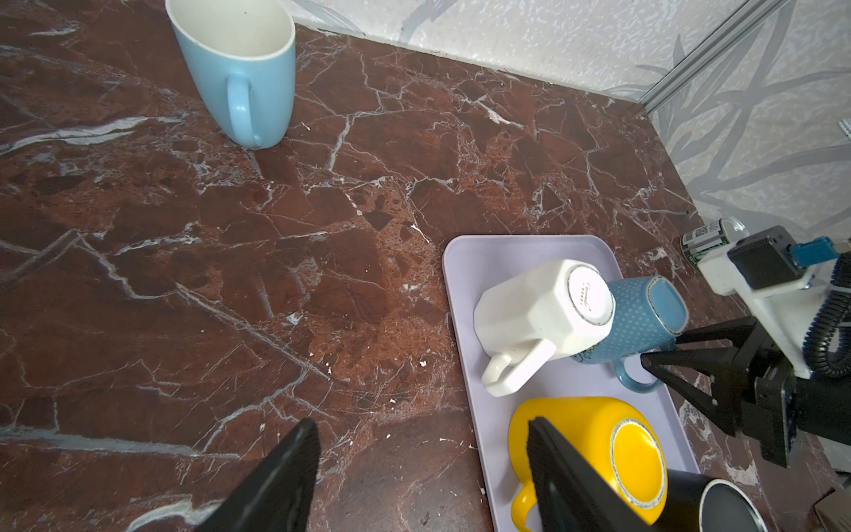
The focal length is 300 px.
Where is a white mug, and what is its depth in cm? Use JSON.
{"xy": [542, 316], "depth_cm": 23.7}
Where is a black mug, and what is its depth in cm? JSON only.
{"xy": [707, 505], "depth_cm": 22.0}
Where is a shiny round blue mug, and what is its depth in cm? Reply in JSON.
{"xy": [651, 311], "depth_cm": 26.4}
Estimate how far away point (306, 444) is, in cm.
8.5
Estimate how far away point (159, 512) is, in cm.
19.2
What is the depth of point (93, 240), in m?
0.229
